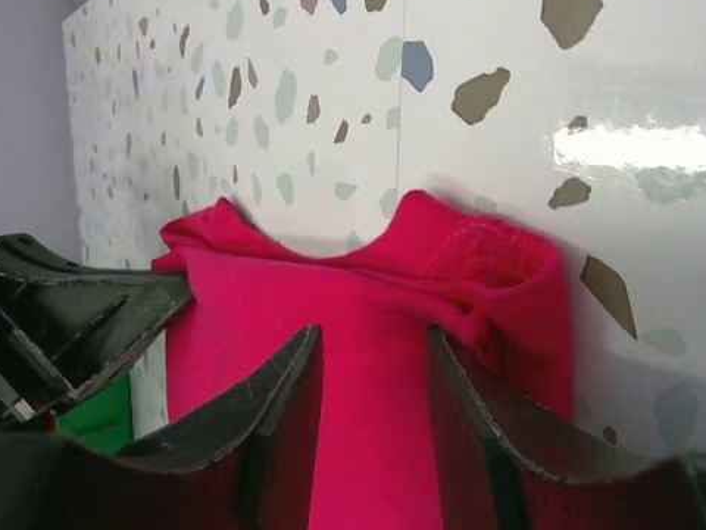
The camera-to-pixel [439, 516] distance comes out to 156 mm.
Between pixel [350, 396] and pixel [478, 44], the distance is 111 mm.
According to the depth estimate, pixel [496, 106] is 135 mm from the camera.
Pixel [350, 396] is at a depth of 186 mm.
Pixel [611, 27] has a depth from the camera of 109 mm.
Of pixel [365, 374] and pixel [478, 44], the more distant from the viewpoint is pixel [365, 374].
